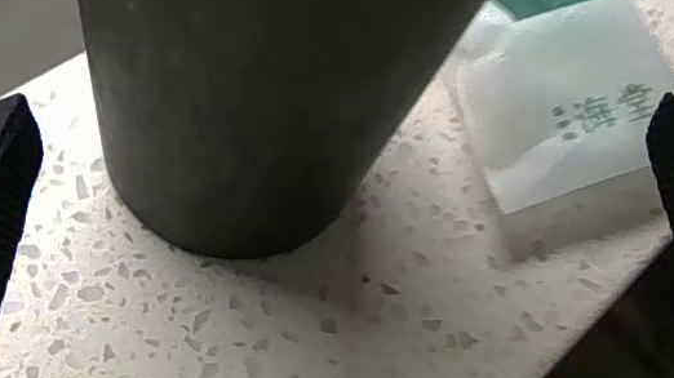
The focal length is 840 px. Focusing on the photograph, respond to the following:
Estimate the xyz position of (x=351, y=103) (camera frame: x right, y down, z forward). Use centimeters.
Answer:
(0.2, -1.3, 13.3)

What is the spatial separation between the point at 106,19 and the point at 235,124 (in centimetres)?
2.6

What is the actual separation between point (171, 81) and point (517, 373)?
0.339 ft

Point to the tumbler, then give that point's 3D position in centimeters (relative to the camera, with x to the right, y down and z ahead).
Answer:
(279, 13), at (-0.8, -2.2, 10.7)

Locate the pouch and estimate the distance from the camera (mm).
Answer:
(570, 103), 205 mm

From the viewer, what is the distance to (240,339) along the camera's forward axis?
0.582 ft

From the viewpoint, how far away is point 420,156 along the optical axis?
20.9 centimetres

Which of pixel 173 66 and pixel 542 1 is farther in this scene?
pixel 542 1

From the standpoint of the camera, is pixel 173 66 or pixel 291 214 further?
pixel 291 214

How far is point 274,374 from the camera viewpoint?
175mm

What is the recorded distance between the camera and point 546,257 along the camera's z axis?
0.202 m

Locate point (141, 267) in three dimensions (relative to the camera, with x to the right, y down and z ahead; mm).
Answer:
(-43, 17, 180)

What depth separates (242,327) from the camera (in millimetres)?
179

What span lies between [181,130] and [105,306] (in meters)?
0.052

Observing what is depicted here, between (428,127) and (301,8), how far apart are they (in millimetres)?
112

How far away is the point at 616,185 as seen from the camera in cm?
21.4

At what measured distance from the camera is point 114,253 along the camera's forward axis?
0.180 m

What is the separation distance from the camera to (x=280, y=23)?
0.358ft

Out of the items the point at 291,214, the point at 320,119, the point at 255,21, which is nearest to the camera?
the point at 255,21
